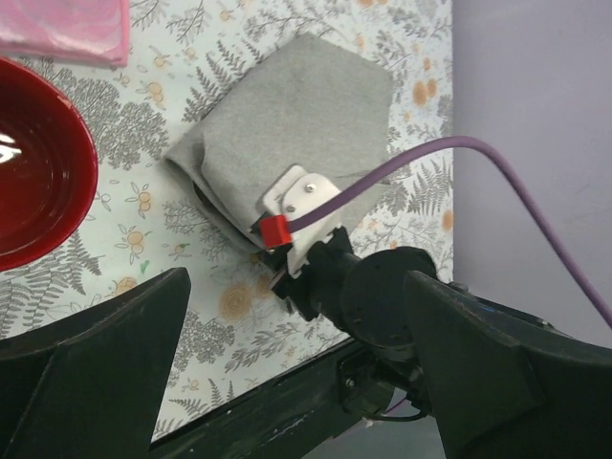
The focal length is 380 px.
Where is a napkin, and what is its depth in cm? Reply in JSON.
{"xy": [306, 105], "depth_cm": 44.6}
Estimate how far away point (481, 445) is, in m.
0.09
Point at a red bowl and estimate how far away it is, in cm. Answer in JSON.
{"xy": [28, 163], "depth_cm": 25.8}
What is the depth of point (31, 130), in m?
0.25
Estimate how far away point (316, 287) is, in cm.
29.9
